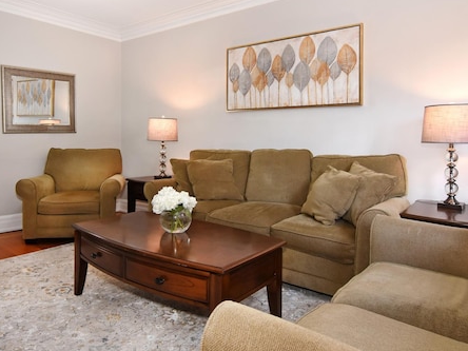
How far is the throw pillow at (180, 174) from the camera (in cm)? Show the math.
Edges: (186, 159), (190, 194)
Physical size ≈ 34.9 cm
Size in the image = sqrt((190 - 186)^2 + (194 - 159)^2) = 35 px
Focal length ≈ 370 px
Depth = focal length * physical size / size in the image = 370 * 34.9 / 35 = 368.9 cm
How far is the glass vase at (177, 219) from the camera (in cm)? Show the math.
Edges: (159, 220), (192, 220)
Physical size ≈ 18.8 cm
Size in the image = 192 - 159 = 33 px
Depth = focal length * physical size / size in the image = 370 * 18.8 / 33 = 210.8 cm
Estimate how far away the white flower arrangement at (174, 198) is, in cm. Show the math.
Edges: (150, 201), (196, 199)
Physical size ≈ 25.8 cm
Size in the image = sqrt((196 - 150)^2 + (201 - 199)^2) = 46 px
Depth = focal length * physical size / size in the image = 370 * 25.8 / 46 = 207.5 cm
